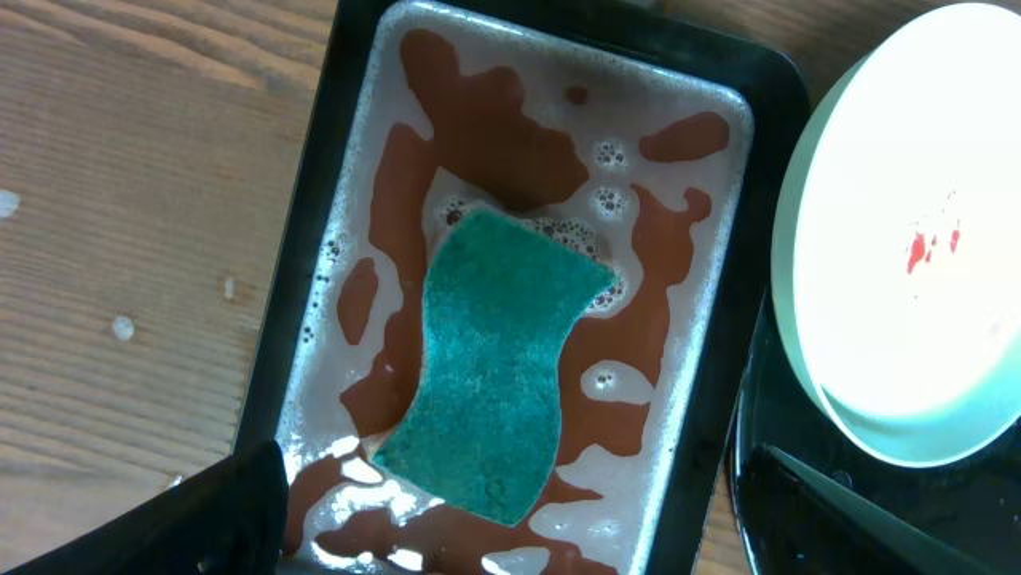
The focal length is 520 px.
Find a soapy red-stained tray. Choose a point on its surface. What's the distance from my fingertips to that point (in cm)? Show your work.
Where the fingertips would meet: at (510, 472), depth: about 9.5 cm
Soapy red-stained tray: at (586, 117), depth: about 23.4 cm
Forward = object depth - fingertip depth = 23.4 - 9.5 = 13.9 cm
Right of the fingertips: about 3.3 cm
Down from the fingertips: about -11.1 cm
Straight-line distance = sqrt(forward^2 + right^2 + down^2) = sqrt(13.9^2 + 3.3^2 + (-11.1)^2) = 18.1 cm
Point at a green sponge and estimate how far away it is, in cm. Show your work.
Pixel: (512, 286)
Edges: (447, 502), (534, 233)
Apparent span = sqrt((534 - 447)^2 + (502 - 233)^2) = 283 px
Physical span: about 11.4 cm
Depth = focal length * physical span / apparent span = 520 * 11.4 / 283 = 20.9 cm
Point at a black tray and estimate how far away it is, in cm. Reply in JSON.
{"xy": [608, 24], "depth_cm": 22.0}
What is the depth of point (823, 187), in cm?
21.4
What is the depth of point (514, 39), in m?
0.23
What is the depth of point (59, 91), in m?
0.22
